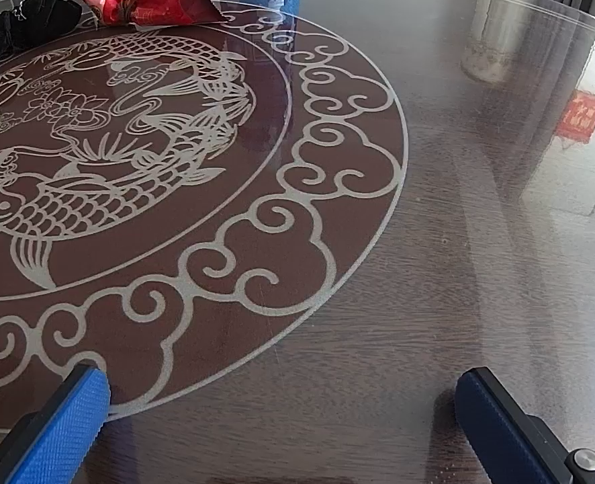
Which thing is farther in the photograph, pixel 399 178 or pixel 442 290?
pixel 399 178

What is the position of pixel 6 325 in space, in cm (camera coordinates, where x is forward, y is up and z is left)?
(12.0, -3.0, 10.4)

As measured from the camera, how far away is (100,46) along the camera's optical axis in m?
0.25

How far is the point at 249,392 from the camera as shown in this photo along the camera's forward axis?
4.50 inches

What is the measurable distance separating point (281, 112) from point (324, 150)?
0.111 ft

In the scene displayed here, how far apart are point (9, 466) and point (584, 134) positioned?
0.30m

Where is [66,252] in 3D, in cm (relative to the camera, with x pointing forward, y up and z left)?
(14.1, -0.4, 8.8)

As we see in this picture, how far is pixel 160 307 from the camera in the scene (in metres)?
0.13

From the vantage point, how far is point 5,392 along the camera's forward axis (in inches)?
4.17

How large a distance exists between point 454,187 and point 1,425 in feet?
0.64

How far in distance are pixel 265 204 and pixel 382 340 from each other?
68mm

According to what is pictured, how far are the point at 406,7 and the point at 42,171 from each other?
0.30 m

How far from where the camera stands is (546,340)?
12.6 cm

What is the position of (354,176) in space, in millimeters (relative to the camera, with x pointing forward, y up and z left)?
(169, 27, -24)

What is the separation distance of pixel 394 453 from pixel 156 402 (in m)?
0.07

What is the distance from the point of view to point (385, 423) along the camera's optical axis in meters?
0.11

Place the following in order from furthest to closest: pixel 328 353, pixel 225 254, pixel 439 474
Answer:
1. pixel 225 254
2. pixel 328 353
3. pixel 439 474

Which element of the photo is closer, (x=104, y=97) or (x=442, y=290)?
(x=442, y=290)

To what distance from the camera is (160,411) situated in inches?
4.28

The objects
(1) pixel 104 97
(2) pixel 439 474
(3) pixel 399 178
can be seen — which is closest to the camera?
(2) pixel 439 474

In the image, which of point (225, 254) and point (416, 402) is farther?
point (225, 254)

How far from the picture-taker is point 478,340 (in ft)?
0.41

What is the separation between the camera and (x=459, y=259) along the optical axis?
0.479ft
